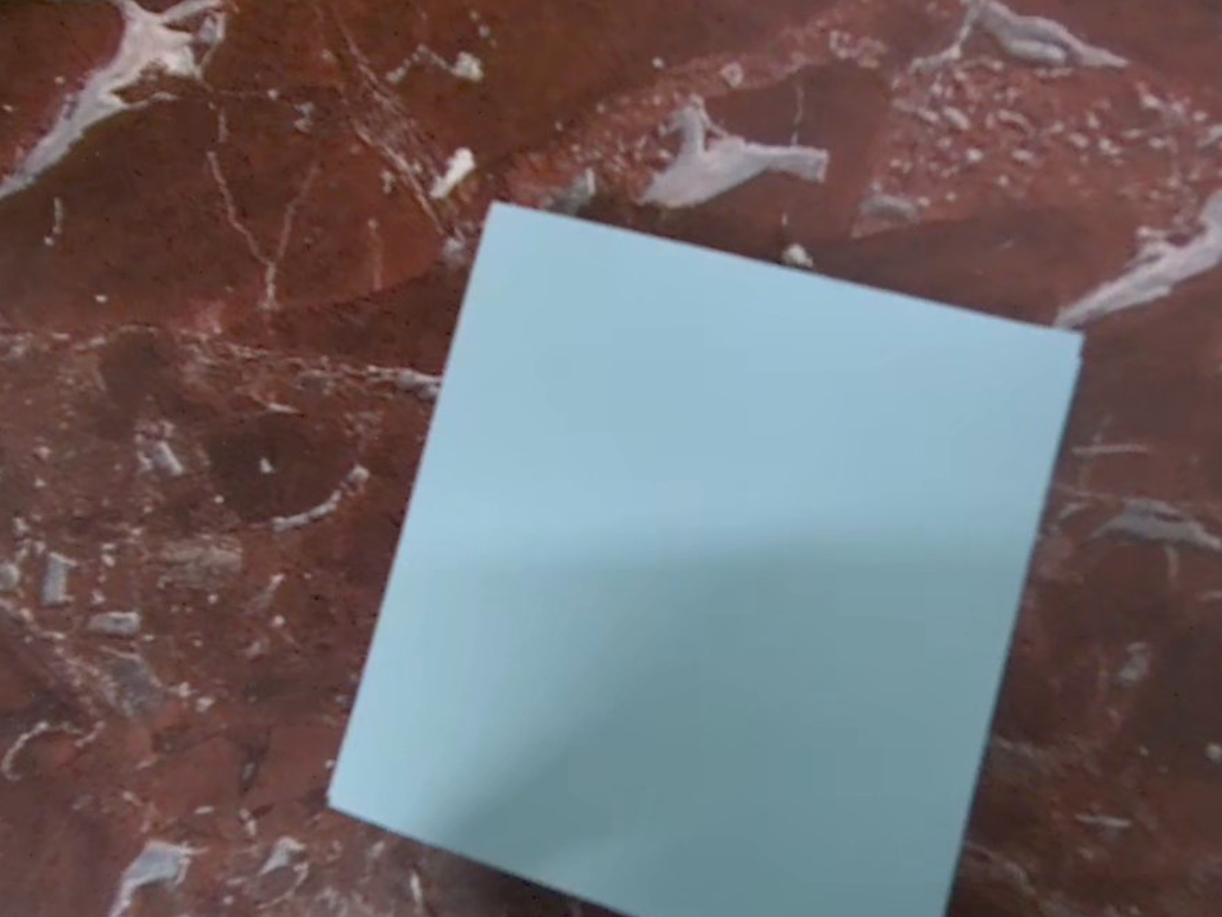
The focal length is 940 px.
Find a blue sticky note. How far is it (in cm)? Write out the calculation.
Location: (695, 624)
Edges: (403, 532), (999, 678)
Apparent size = sqrt((999 - 403)^2 + (678 - 532)^2) = 614 px
Real size ≈ 7.7 cm
Distance from the camera = focal length * real size / apparent size = 940 * 7.7 / 614 = 11.8 cm
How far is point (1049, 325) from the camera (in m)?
0.12
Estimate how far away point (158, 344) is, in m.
0.14
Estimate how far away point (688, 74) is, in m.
0.14
